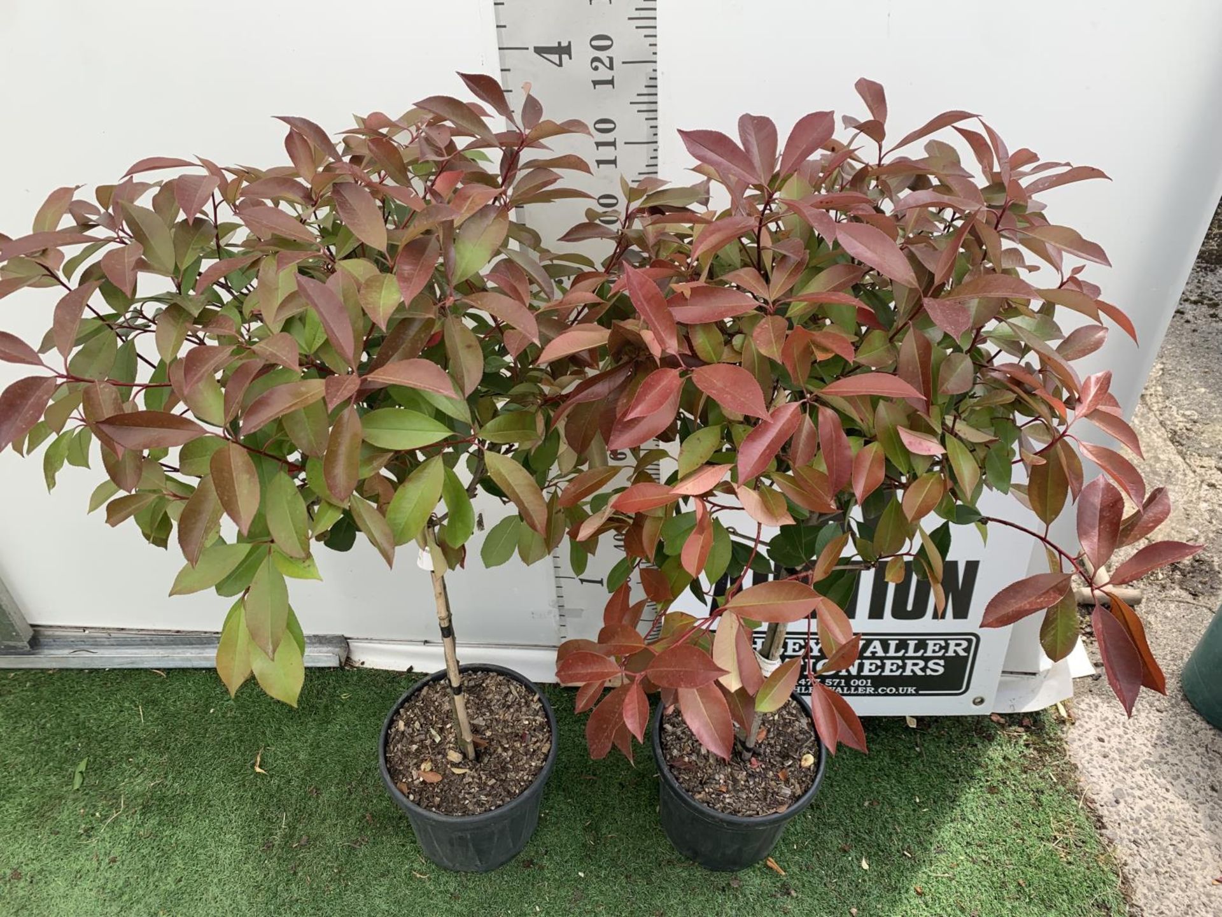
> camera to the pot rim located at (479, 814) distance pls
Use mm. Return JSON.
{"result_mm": 1704}
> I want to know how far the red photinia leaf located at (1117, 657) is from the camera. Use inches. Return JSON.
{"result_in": 44.2}
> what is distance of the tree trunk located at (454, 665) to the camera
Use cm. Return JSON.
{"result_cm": 172.1}
